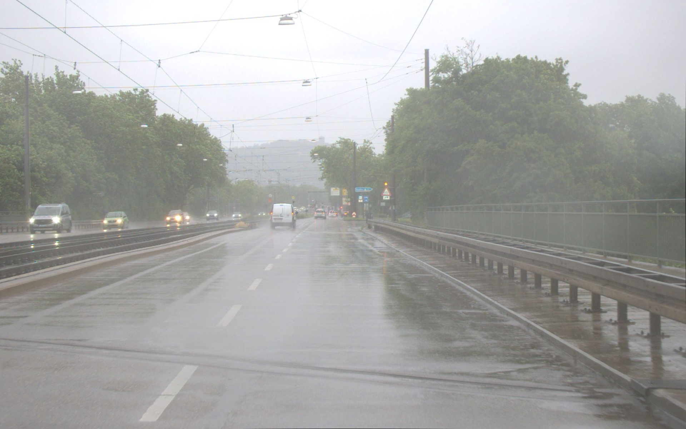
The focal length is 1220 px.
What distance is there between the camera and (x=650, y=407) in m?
9.20

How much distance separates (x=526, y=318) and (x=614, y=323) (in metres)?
1.20

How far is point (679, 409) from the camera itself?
851cm

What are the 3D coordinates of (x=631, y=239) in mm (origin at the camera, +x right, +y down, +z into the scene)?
(6511, 644, 27370)

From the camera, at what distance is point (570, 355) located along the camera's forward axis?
12.4 meters

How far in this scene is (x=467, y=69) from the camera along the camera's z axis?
7505 centimetres

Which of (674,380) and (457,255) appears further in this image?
(457,255)

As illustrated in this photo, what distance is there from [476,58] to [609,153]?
1132cm

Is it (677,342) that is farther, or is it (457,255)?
(457,255)

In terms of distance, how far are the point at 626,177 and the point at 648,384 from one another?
6215 centimetres

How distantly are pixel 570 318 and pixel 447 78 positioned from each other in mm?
62713

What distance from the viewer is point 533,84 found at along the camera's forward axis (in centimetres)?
7505

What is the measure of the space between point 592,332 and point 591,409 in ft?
15.5

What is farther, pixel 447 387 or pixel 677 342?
pixel 677 342

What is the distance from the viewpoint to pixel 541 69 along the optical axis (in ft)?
248

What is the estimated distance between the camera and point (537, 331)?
14.3m

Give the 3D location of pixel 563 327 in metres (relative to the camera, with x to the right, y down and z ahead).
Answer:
(2.56, 1.34, 14.05)

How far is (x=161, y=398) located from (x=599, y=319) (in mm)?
6910

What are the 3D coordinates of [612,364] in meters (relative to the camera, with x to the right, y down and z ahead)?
(2.44, 1.38, 11.01)

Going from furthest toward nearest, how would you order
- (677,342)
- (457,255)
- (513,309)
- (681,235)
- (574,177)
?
(574,177) → (457,255) → (681,235) → (513,309) → (677,342)

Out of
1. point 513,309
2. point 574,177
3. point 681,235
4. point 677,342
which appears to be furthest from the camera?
point 574,177

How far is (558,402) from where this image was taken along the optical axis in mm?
9447

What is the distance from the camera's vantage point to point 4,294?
1745 cm
